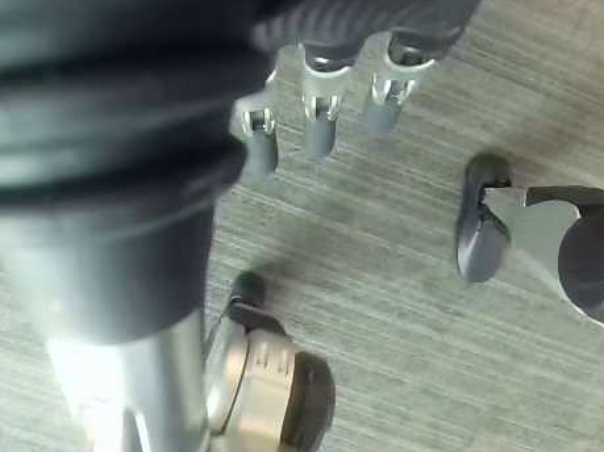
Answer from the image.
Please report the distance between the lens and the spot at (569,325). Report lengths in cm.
It's about 66.6 cm away.
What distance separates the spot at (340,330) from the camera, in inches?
Depth: 24.6 in.
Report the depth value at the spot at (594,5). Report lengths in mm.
Approximately 580 mm.
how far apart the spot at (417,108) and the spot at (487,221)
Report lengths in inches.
They're about 7.1 in apart.
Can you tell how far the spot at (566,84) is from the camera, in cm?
The camera is 59.5 cm from the spot at (566,84).
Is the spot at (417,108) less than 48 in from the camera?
yes
